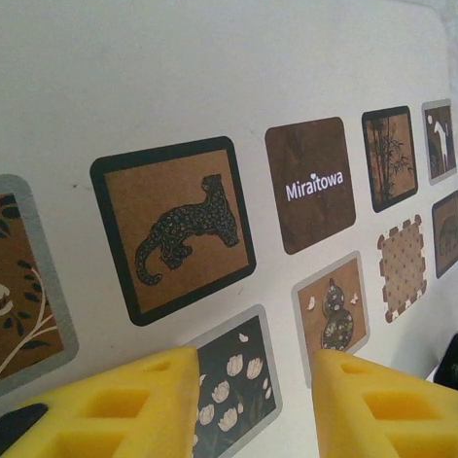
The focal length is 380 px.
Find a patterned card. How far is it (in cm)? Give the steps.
Pixel: (11, 334)
Edges: (12, 176), (12, 388)
Size in pixels = 388 − 176 = 212 px
True size ≈ 4.0 cm
Depth = focal length × true size ÷ size in pixels = 380 × 4.0 ÷ 212 = 7.2 cm
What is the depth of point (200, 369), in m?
0.099
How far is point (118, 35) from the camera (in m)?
0.083
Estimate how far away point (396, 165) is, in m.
0.167
